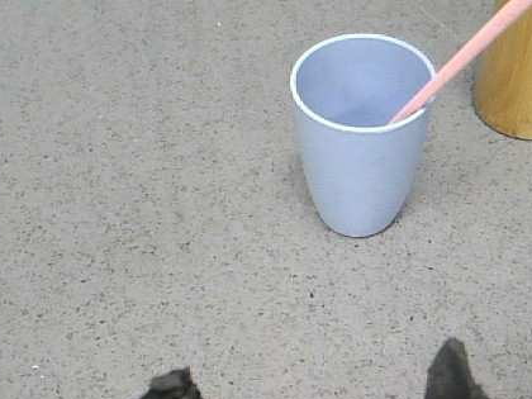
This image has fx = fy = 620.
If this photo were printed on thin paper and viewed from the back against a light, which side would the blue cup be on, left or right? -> left
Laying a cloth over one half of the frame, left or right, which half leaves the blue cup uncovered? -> left
